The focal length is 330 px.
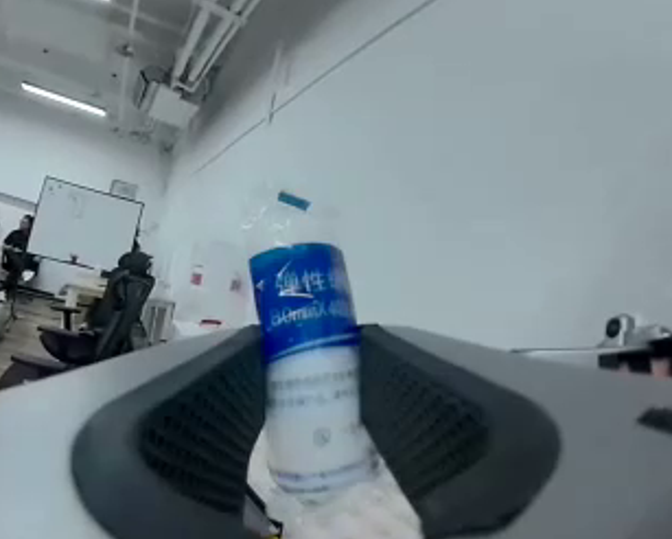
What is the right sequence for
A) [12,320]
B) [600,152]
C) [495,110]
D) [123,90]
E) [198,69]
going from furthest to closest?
[123,90] → [12,320] → [198,69] → [495,110] → [600,152]

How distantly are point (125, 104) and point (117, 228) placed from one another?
186.5 centimetres

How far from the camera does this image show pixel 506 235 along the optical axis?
0.710m

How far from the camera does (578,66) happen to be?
0.557 metres

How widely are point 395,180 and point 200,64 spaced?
2.270 metres

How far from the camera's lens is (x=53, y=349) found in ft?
5.381

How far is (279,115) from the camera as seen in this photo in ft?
5.773

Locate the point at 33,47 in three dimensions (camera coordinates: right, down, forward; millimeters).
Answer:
(-4051, -2658, 2632)

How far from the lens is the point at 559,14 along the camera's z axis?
0.567 metres

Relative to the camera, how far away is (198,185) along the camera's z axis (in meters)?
3.147

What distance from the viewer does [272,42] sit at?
2108mm

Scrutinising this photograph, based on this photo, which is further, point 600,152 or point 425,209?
point 425,209

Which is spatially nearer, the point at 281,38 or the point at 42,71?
the point at 281,38

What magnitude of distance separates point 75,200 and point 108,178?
1.971 metres

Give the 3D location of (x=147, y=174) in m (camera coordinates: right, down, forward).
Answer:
(-3.321, -1.534, 5.085)

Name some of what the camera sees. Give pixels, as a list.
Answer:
- bottle (309,358)

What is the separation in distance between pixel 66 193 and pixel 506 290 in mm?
4180

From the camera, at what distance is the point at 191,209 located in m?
3.170
